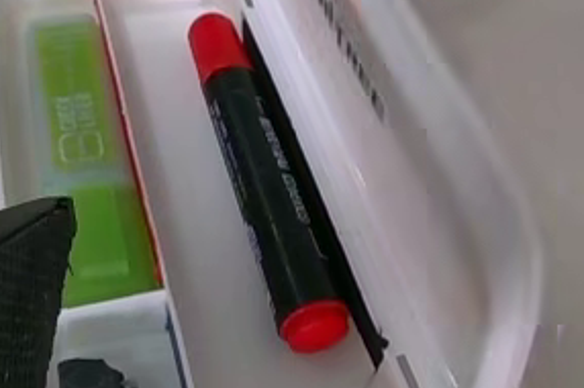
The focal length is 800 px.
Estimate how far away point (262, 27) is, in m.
0.27
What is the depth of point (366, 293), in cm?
20.9
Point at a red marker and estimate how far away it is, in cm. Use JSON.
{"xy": [311, 319], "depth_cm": 19.3}
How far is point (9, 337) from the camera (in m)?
0.08
